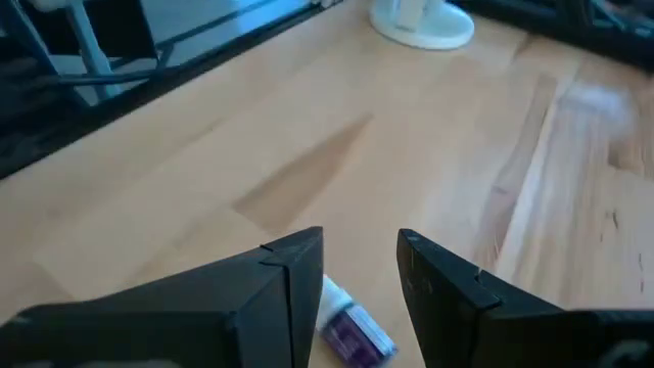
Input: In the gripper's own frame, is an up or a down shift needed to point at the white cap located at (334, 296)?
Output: down
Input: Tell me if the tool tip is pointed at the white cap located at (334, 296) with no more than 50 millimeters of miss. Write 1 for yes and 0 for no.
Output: 1
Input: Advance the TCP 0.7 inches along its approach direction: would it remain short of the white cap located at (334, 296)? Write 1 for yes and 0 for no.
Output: 0
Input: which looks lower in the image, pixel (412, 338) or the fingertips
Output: pixel (412, 338)
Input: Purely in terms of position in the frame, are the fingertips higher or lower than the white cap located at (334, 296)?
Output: higher
